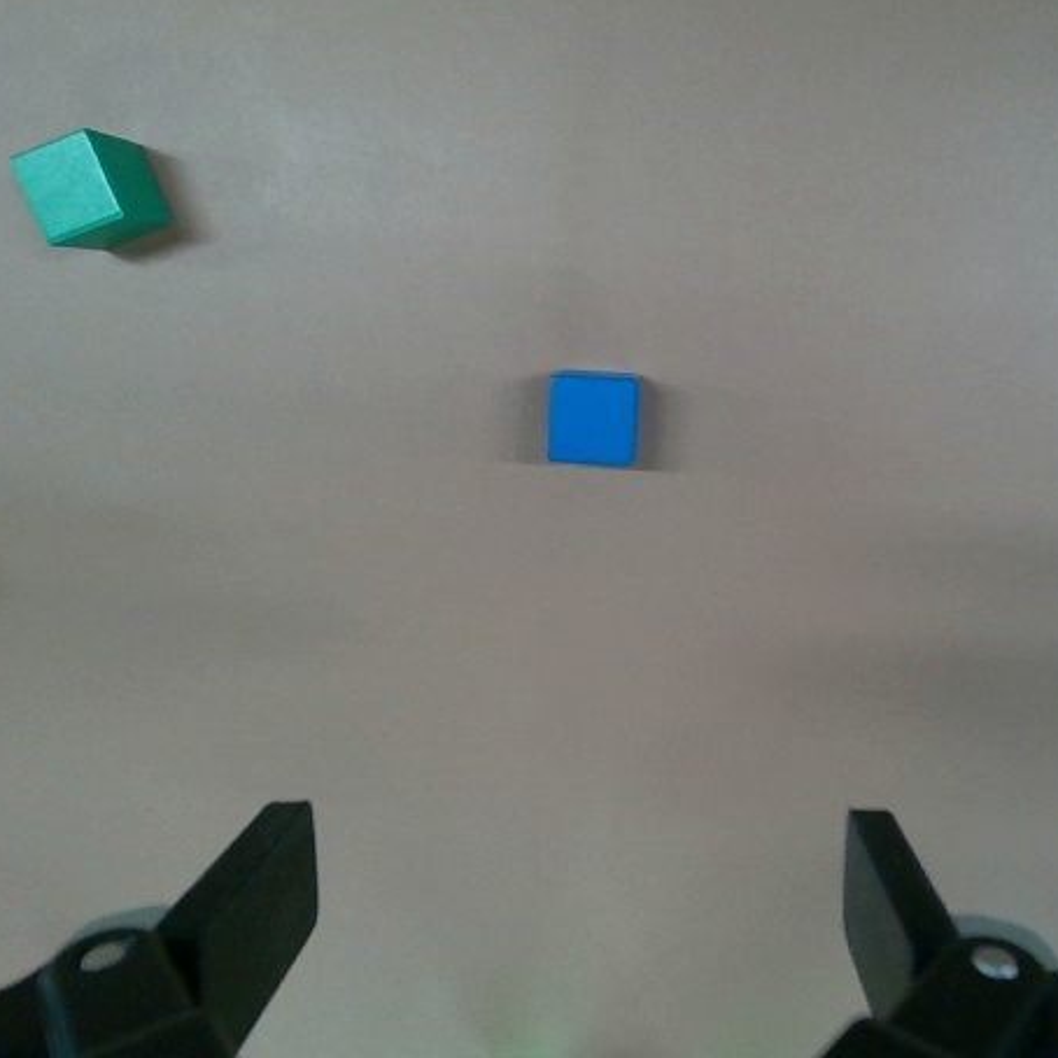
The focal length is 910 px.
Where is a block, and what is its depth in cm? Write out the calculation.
Location: (92, 189)
Endpoints: (36, 213), (150, 166)
Span in pixels = √((150 − 36)² + (213 − 166)²) = 123 px
Real span ≈ 6.6 cm
Distance = focal length × real span ÷ span in pixels = 910 × 6.6 ÷ 123 = 48.8 cm
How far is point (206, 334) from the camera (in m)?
0.554
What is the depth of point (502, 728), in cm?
60.6
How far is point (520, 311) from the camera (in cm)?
54.4
